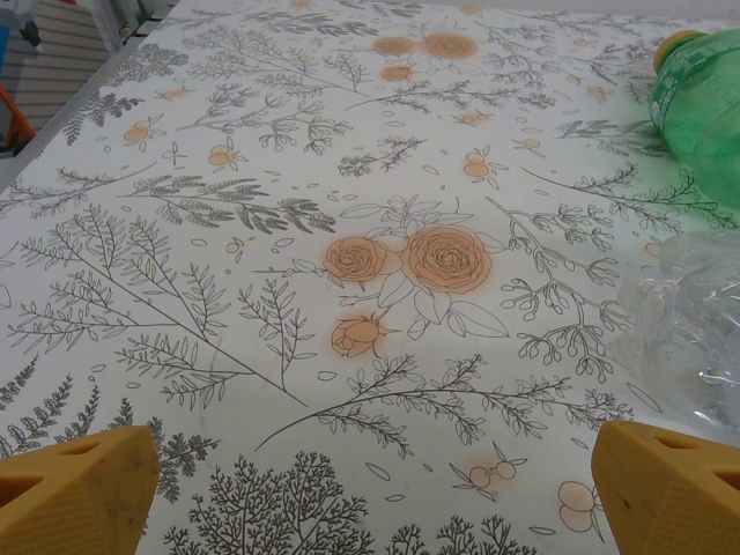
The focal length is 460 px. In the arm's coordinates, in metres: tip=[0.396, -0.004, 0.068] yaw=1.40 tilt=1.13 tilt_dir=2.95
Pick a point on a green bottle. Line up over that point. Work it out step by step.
Green bottle: pixel (695, 110)
Where the gripper would land: (371, 515)
Gap right in the picture: about 0.154 m
Gap up in the picture: about 0.161 m
Picture right, in the arm's axes = (cos(yaw), sin(yaw)) = (cos(1.40), sin(1.40)) = (0.170, 0.985)
Picture up, in the arm's axes = (-sin(yaw), cos(yaw)) = (-0.985, 0.170)
Move = gap right * picture right + gap up * picture up = 0.154 * (0.170, 0.985) + 0.161 * (-0.985, 0.170) = (-0.132, 0.179) m
New position = tip + move = (0.396, -0.004) + (-0.132, 0.179) = (0.264, 0.175) m
Length of the move = sqrt((-0.132)^2 + 0.179^2) = 0.222 m
Lined up to begin with (within 0.02 m)? 0.222 >= 0.02, so no
